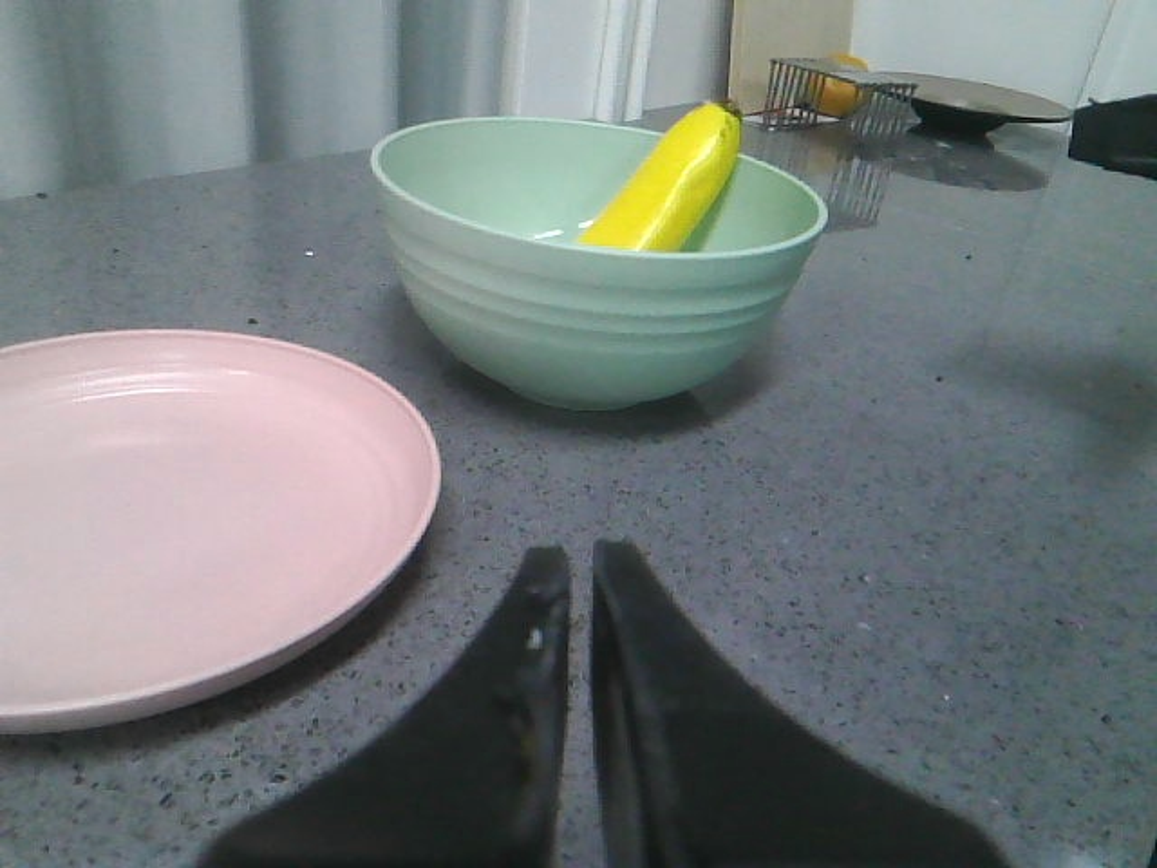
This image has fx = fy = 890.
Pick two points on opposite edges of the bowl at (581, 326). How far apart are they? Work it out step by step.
Real size ≈ 16.2 cm
Edge pixels: (391, 250), (796, 281)
Size in pixels = √((796 − 391)² + (281 − 250)²) = 406 px
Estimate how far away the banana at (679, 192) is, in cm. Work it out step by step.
Real size ≈ 3.9 cm
Edge pixels: (644, 163), (704, 212)
Size in pixels = √((704 − 644)² + (212 − 163)²) = 77 px
Distance from the camera = focal length × real size ÷ size in pixels = 890 × 3.9 ÷ 77 = 45.1 cm
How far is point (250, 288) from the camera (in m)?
0.475
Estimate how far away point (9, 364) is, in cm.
34.4
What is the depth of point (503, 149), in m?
0.459
